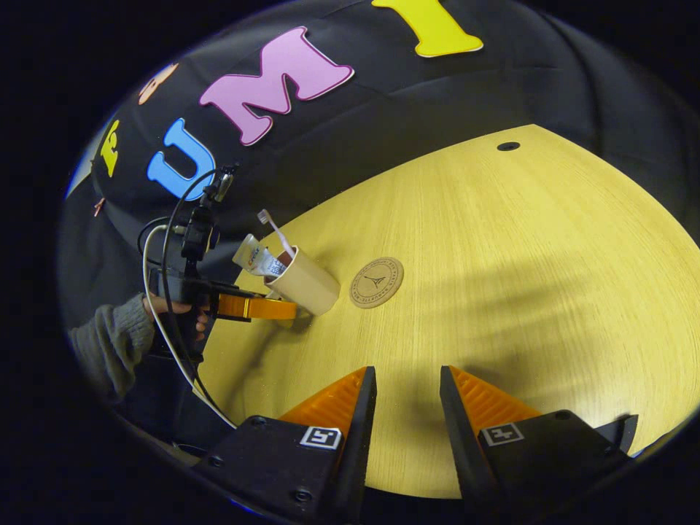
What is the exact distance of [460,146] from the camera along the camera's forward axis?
1.564 feet

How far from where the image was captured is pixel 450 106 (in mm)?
408

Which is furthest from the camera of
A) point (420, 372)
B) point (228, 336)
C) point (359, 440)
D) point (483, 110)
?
point (228, 336)

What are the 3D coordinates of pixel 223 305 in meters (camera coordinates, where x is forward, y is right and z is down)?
(0.269, -0.168, 0.061)

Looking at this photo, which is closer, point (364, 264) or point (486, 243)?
point (486, 243)

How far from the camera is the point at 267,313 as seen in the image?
1.011 ft

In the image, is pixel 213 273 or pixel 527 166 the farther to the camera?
pixel 213 273

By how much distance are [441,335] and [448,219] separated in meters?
0.202

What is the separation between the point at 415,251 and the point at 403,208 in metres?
0.149

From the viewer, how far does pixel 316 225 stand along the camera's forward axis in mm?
651

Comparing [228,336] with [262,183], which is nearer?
[228,336]

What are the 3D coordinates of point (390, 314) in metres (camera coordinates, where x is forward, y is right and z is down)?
(0.267, 0.046, 0.070)

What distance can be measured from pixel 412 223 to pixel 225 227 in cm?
80.3

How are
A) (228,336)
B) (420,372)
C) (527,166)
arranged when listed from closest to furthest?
(420,372) → (527,166) → (228,336)

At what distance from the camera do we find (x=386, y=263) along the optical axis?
33.7 cm

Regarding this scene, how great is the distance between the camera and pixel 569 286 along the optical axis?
137mm

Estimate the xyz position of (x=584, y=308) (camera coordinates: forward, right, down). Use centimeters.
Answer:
(11.6, 18.9, 4.3)

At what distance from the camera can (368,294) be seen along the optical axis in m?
0.313

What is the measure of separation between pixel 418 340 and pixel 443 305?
50mm

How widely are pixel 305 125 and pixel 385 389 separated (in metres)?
0.649

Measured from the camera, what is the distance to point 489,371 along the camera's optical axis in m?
0.146

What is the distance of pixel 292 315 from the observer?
33.5 cm

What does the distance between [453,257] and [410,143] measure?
17.32 inches
